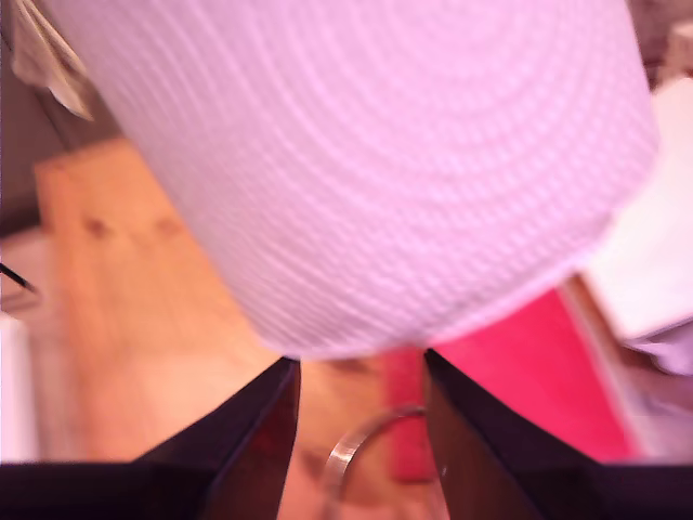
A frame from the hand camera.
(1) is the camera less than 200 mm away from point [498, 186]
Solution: Yep
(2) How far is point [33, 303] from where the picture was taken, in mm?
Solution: 498 mm
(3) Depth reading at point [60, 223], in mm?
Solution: 588 mm
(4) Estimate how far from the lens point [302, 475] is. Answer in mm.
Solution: 332 mm
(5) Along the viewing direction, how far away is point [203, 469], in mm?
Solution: 73 mm
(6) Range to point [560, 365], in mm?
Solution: 363 mm
